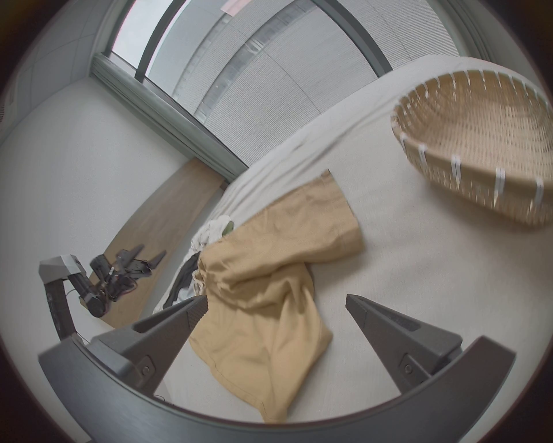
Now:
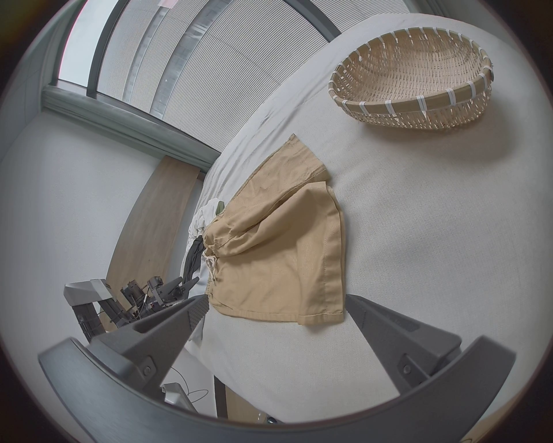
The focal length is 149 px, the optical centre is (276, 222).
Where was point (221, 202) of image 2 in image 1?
[231, 223]
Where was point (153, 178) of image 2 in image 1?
[176, 175]
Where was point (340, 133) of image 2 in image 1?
[390, 185]
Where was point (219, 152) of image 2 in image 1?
[247, 167]
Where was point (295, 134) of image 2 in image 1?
[331, 171]
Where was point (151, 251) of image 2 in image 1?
[151, 246]
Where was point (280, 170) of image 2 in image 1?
[302, 211]
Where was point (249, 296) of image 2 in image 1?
[224, 353]
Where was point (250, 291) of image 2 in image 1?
[226, 348]
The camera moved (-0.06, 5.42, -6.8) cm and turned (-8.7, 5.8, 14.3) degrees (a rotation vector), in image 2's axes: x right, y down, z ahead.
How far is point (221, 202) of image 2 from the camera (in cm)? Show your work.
Match in image 1: (231, 223)
Lens distortion: small
Without the rotation = (231, 223) rotated by (8.7, -5.8, -14.3) degrees = (213, 214)
Disparity in y = 214 - 202 = 12 px
Pixels from centre = 214 - 222 = -8 px
Depth = (focal length * move down - pixels from centre * move ahead) / disparity = (149 * 5.42 - (-8) * (-6.8)) / 12 = (807.58 - 54.4) / 12 = 753.18 / 12 = 62.8 cm
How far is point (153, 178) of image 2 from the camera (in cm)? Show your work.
Match in image 1: (176, 175)
Lens distortion: too large to triangulate
Depth by eye ~ 102.1 cm
